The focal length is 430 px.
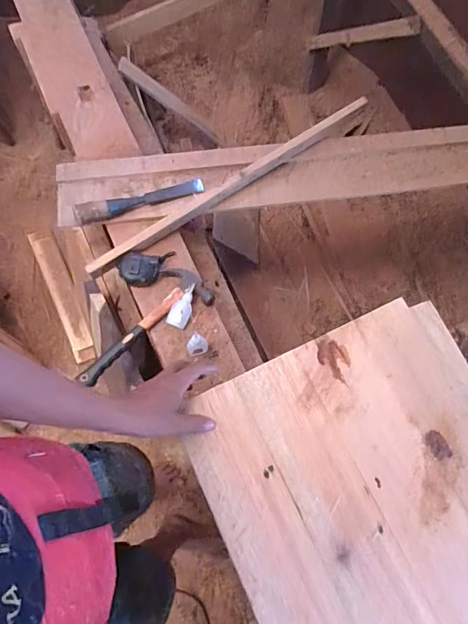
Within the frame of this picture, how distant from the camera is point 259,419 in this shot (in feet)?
1.997

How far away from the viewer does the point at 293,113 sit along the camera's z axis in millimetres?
1888

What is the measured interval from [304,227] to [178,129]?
1.781ft

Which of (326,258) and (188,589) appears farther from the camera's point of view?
(326,258)

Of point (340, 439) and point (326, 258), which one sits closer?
point (340, 439)

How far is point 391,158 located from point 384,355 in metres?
0.529

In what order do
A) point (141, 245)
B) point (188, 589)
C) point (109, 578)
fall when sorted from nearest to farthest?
point (109, 578) → point (141, 245) → point (188, 589)

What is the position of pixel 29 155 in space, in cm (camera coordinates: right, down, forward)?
(-75.7, -58.5, 169.7)

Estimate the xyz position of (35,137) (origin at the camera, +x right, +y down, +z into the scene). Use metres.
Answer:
(-0.797, -0.708, 1.848)

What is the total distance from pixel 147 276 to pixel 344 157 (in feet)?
1.690

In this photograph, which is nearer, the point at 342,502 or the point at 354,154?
the point at 342,502

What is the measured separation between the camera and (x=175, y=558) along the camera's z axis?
1.326 m

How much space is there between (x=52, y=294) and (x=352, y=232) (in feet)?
3.618

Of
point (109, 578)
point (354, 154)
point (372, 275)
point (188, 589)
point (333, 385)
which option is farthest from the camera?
point (372, 275)

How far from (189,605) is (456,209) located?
1.615 meters

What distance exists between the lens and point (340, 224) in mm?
1538

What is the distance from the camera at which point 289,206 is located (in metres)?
1.492

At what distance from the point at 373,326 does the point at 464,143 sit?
0.596 meters

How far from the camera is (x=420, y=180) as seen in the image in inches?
35.99

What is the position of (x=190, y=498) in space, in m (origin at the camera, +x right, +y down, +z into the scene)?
(-0.132, 0.595, 1.384)

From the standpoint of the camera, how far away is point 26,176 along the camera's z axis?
67.03 inches

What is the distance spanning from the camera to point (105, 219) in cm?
88.0

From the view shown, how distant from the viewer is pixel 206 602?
4.211 feet
